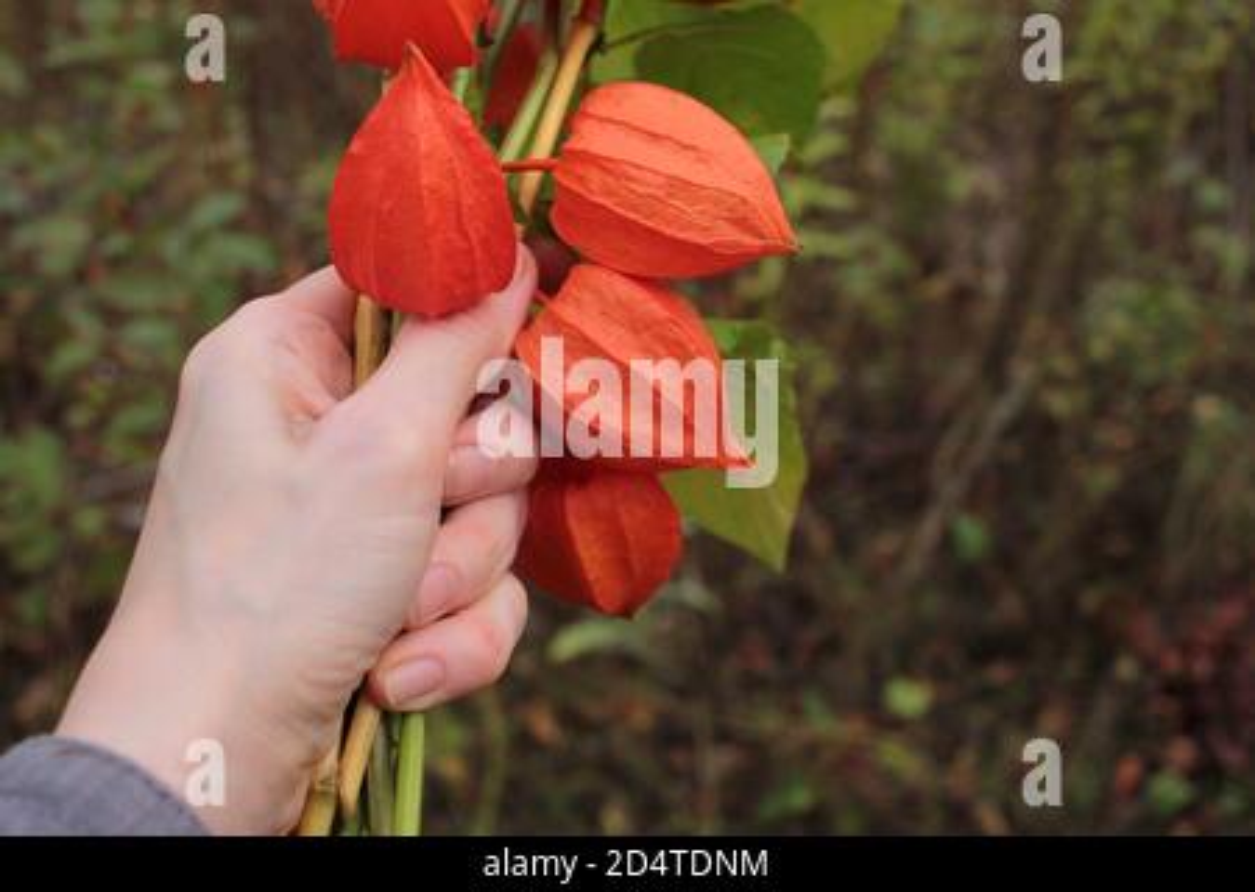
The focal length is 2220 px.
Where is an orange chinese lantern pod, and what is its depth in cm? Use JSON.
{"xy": [422, 204], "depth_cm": 44.4}
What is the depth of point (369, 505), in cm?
46.8
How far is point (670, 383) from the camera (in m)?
0.463
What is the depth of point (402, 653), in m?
0.487
